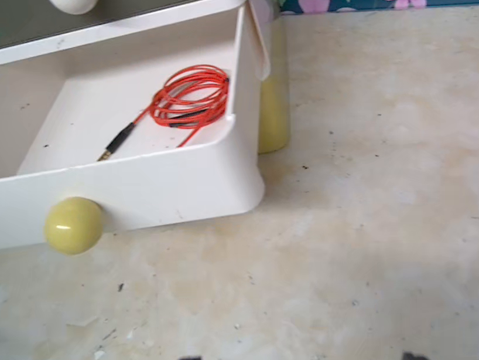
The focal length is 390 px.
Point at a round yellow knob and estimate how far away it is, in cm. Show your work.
Location: (74, 220)
Edge pixels: (73, 197), (73, 254)
Size in the image = 254 − 197 = 57 px
Real size ≈ 2.8 cm
Depth = focal length × real size / size in the image = 390 × 2.8 / 57 = 19.2 cm
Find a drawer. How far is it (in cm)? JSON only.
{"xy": [12, 159], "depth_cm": 28.7}
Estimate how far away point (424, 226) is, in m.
0.287
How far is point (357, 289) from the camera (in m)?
0.267
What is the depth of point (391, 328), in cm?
24.7
